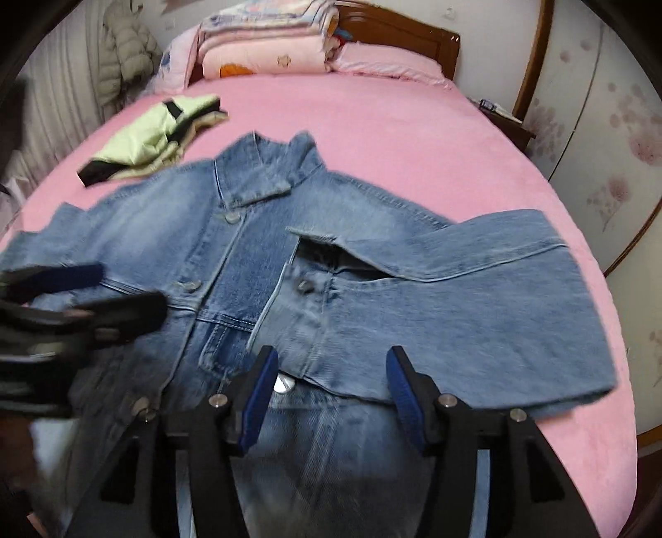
I'd like the distance from the camera to point (x=453, y=121). Give it in cm. Just the number. 56.0
Is point (x=212, y=242) in excess of 10 centimeters from the lens? Yes or no? yes
Point (x=196, y=251) is how far from point (x=212, y=242) in cm? Just the number. 1.9
how much deeper in the frame is point (x=383, y=148) than point (x=259, y=163)
Give it in cm. Just the number. 6.7
Compute the depth of point (x=196, y=251) in camera coordinates. Give it in cm. Just the number. 22.0
